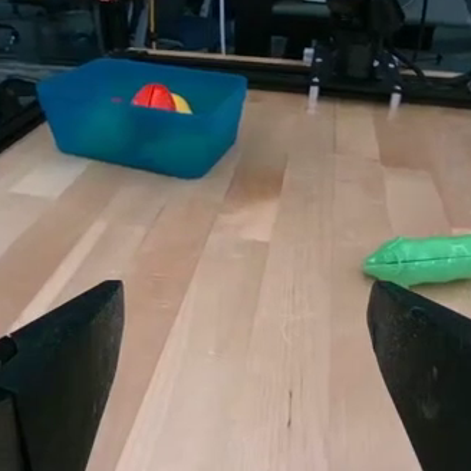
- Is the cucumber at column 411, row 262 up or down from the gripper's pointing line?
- Down.
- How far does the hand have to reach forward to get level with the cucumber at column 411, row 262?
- Approximately 7.0 inches.
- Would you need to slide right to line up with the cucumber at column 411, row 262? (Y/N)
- Y.
